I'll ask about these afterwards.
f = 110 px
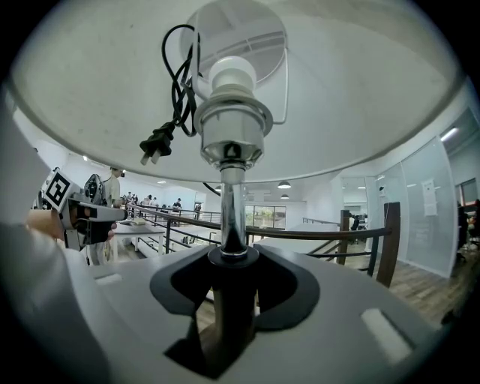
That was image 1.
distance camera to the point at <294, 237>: 3.1 ft
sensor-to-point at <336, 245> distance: 6.0 ft
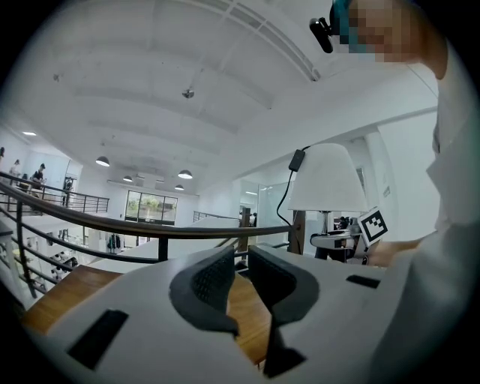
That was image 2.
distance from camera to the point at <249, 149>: 8.4 ft
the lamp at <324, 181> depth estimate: 0.7 ft
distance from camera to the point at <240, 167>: 9.3 ft
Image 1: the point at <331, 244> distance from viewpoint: 6.1 ft
